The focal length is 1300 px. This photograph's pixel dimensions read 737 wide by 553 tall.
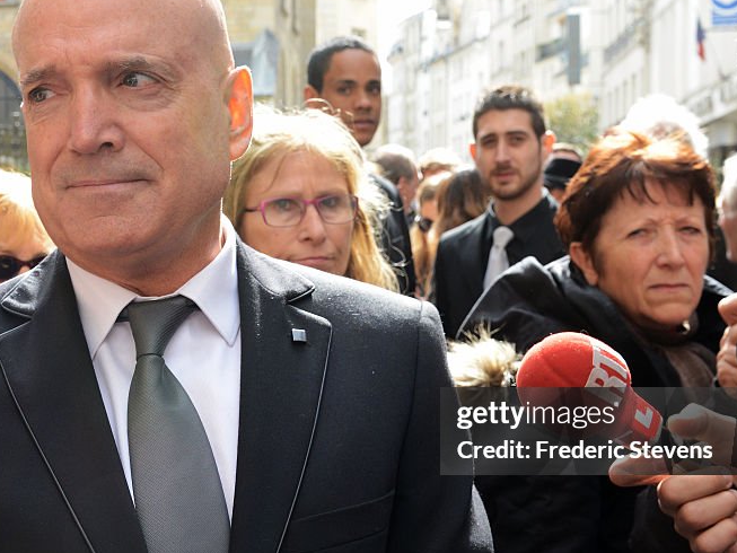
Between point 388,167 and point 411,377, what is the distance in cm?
689

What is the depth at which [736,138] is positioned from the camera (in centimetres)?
3396

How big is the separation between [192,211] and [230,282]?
0.18 m

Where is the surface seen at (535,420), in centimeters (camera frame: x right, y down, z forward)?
(32, 27, 248)

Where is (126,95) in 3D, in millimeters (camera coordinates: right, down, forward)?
(-359, -269, 1920)

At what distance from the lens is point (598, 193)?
3446 millimetres

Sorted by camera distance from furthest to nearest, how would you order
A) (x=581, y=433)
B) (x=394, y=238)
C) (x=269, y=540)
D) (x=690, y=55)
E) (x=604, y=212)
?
(x=690, y=55) > (x=394, y=238) > (x=604, y=212) > (x=581, y=433) > (x=269, y=540)

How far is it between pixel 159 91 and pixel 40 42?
7.4 inches

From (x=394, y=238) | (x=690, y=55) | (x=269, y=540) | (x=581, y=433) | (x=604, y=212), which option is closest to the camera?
(x=269, y=540)

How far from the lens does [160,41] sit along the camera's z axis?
75.3 inches

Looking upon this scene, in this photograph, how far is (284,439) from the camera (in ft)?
6.46

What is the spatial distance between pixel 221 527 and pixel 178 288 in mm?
395

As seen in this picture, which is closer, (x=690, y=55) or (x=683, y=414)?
(x=683, y=414)

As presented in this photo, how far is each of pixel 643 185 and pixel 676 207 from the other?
0.10 meters

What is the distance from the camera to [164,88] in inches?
76.4

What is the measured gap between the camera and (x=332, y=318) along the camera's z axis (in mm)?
2139

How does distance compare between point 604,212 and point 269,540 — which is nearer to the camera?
point 269,540

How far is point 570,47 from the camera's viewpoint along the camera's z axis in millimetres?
70650

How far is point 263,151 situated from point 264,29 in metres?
27.5

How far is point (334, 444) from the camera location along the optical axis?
2.00 m

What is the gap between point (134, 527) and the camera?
1.84 meters

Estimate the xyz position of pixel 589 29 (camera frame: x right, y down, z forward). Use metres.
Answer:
(11.37, -12.69, 67.42)

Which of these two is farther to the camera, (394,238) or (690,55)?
(690,55)
